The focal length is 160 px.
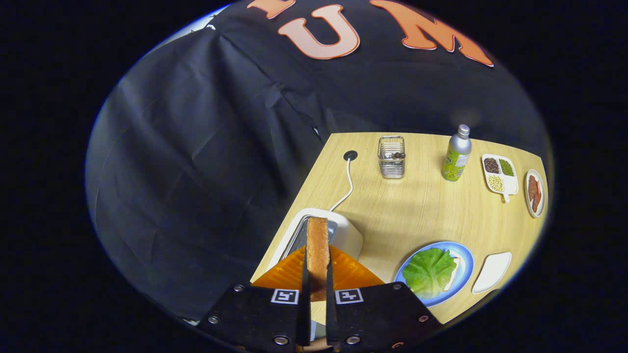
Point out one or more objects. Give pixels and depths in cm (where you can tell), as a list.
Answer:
- bottle [457,154]
- bread slice [318,249]: 11.2 cm
- toaster [338,233]: 25.9 cm
- blue plate [465,260]
- wire rack [392,157]

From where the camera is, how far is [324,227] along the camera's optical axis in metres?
0.129

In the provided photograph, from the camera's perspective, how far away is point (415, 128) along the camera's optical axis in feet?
1.996

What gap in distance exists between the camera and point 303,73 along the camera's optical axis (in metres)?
0.630

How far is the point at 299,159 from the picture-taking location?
3.340 ft

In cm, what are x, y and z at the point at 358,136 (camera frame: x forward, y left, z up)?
(65.2, -17.4, 22.9)

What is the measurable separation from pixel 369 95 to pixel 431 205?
1.898 feet

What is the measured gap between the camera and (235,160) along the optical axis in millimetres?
713

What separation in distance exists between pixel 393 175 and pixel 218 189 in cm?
73.5

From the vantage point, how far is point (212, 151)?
61.8cm

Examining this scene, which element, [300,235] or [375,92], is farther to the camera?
[375,92]

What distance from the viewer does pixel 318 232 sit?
0.406ft

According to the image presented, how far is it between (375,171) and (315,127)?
601 mm

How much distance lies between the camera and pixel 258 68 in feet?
1.999

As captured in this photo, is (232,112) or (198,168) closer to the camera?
(198,168)

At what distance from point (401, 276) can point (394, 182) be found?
308mm

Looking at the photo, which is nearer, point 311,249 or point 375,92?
point 311,249

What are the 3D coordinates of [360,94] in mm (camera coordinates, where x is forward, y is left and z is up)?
(623, -194, 469)
